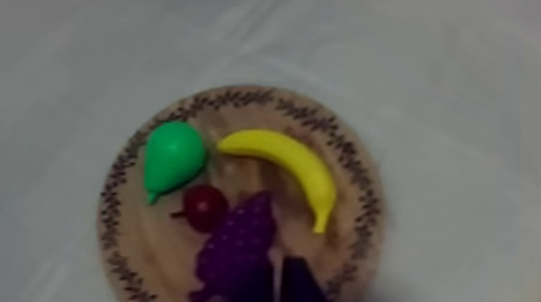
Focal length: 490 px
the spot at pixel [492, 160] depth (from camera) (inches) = 19.6
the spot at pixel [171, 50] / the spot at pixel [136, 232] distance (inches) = 9.7
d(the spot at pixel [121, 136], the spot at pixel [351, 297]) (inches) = 12.8
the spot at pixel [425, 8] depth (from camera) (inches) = 23.6
